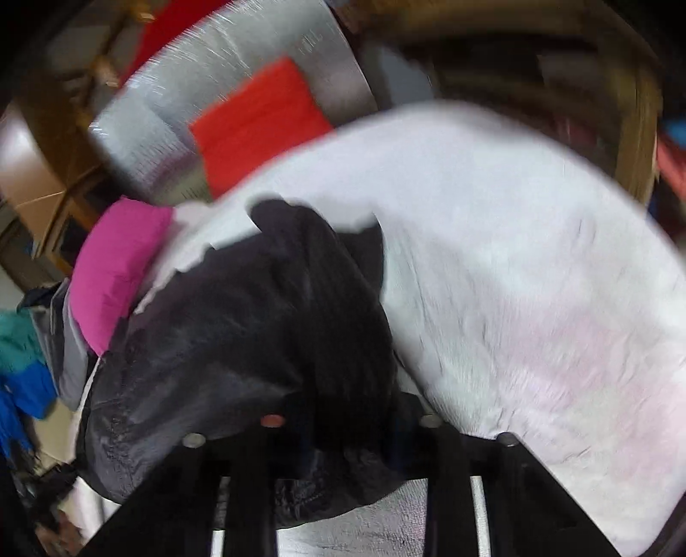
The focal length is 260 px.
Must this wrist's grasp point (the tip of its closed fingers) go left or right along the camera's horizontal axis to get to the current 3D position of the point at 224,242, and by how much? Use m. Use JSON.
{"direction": "left", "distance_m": 0.196}

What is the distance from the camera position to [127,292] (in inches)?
16.24

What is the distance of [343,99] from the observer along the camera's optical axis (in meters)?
0.67

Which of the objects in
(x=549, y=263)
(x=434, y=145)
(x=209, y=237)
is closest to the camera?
(x=549, y=263)

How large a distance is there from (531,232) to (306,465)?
225mm

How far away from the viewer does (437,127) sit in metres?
0.34

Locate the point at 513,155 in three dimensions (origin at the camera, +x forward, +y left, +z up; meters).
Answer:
(0.237, -0.202, 0.177)

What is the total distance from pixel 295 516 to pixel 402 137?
1.519 ft

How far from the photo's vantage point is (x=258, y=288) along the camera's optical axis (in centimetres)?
17.2

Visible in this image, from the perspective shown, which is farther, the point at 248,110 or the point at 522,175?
the point at 248,110

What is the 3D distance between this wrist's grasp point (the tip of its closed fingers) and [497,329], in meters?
0.10

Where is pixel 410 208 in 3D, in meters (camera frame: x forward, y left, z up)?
(0.246, -0.063, 0.092)

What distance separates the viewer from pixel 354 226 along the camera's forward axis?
26.2 cm

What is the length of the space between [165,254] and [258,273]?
18.42 inches

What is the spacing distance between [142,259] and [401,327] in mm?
529

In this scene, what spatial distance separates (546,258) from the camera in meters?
0.16

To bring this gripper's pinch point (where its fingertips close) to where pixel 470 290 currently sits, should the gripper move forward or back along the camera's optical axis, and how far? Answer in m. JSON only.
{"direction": "forward", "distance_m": 0.043}

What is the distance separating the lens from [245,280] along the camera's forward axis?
7.13 inches

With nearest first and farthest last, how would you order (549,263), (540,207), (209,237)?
(549,263) → (540,207) → (209,237)

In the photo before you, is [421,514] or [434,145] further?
[434,145]

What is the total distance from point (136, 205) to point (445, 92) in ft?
3.24

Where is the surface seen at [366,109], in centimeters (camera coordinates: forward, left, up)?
(70.8, -6.5, 63.8)

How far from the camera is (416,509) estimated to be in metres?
0.10

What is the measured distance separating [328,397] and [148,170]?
109.7 centimetres

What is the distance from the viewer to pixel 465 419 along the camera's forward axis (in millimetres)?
124

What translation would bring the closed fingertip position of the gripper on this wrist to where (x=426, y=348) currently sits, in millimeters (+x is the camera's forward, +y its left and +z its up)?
(32, -49, 6)
